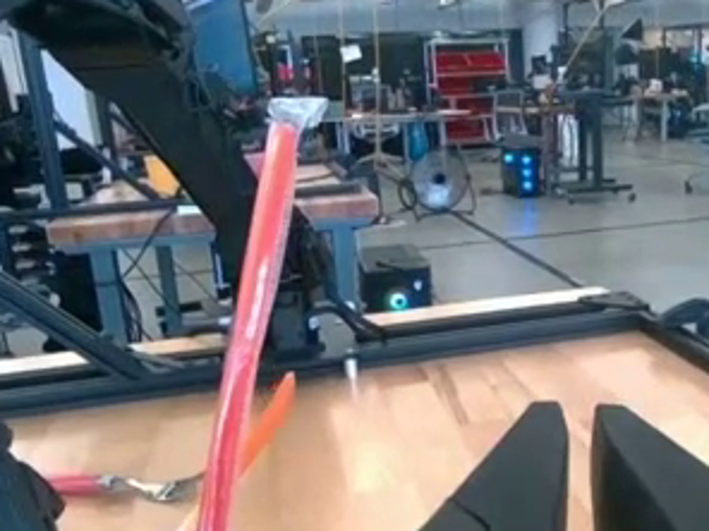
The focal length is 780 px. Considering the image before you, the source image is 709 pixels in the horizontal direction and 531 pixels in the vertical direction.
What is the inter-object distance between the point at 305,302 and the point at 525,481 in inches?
27.54

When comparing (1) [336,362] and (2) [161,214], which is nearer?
(1) [336,362]

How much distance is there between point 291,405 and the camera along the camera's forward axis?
2.326 feet

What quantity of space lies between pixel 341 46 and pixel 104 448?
4.783 meters

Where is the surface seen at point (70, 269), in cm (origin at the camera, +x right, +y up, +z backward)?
(-63.1, -1.3, -191.3)

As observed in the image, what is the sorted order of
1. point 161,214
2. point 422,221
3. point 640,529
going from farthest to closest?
point 422,221, point 161,214, point 640,529

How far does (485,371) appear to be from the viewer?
0.742 m

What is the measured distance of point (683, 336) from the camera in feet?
2.388

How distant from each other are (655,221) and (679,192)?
606 mm

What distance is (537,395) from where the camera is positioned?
0.668 m

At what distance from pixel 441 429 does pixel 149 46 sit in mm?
350

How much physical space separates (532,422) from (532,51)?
5639mm

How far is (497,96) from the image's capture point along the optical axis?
17.374ft

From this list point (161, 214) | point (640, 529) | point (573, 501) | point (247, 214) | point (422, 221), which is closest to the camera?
point (640, 529)

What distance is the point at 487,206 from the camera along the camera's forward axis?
16.850 ft

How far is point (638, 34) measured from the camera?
5.219 meters

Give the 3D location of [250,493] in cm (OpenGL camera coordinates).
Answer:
(-7.2, -16.3, -56.3)

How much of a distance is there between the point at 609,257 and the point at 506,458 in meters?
4.047

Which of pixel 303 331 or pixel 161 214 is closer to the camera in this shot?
pixel 303 331

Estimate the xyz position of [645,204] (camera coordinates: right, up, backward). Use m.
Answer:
(1.901, 0.408, -4.849)

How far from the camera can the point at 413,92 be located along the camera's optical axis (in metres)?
5.277

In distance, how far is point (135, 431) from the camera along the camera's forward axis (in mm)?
708
